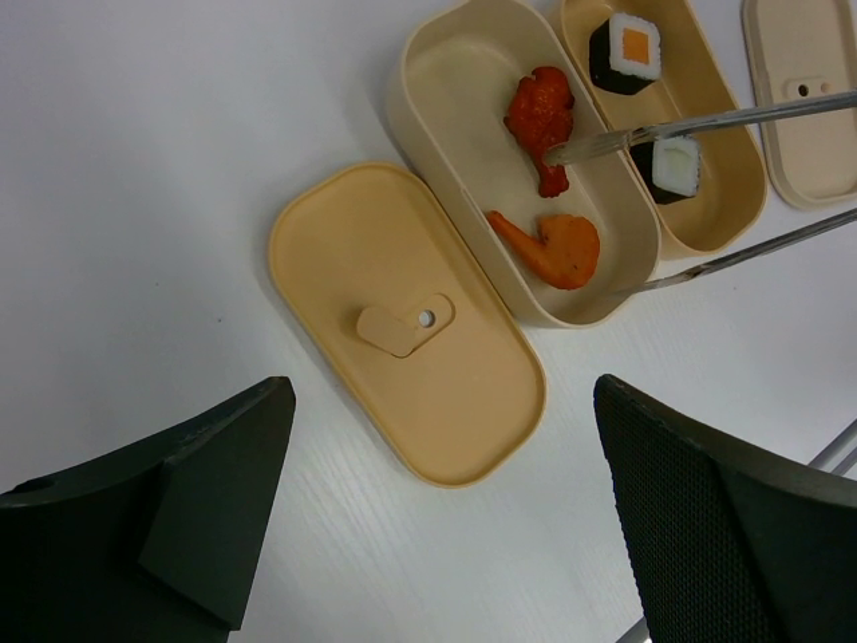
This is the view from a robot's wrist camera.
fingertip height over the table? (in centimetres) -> 15
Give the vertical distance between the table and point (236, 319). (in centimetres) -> 0
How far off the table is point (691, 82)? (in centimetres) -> 2
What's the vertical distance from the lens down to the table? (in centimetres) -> 29
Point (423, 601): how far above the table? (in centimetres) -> 0
